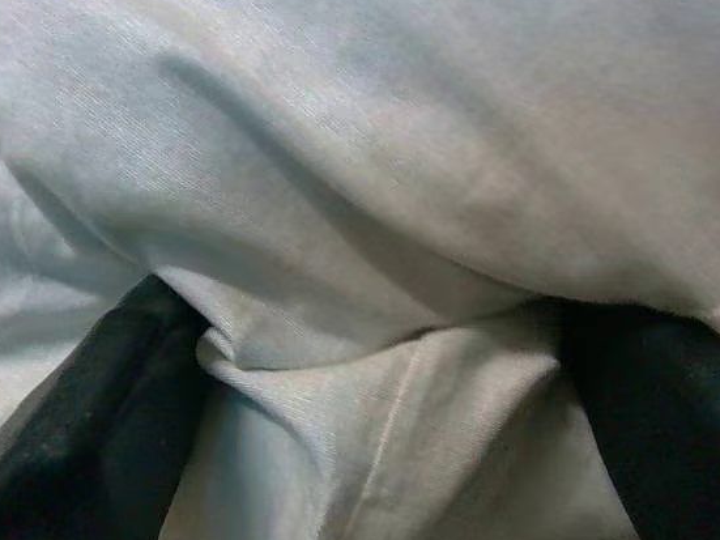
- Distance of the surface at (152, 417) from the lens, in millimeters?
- 68mm
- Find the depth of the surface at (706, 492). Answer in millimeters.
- 62mm
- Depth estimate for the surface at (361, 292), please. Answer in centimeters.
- 7.2cm
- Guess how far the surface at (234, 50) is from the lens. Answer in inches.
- 2.3in
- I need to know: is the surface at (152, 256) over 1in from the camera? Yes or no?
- yes
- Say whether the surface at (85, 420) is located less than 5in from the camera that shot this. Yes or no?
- yes
